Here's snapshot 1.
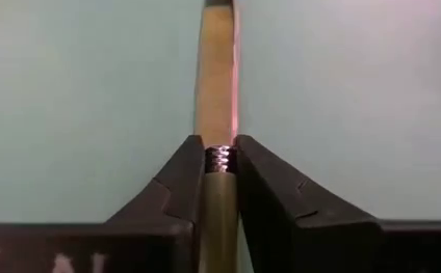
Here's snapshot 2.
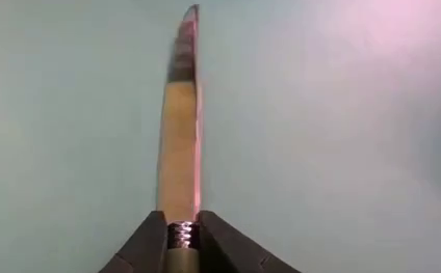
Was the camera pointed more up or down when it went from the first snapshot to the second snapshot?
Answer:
up
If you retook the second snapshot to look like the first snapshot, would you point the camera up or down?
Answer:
down
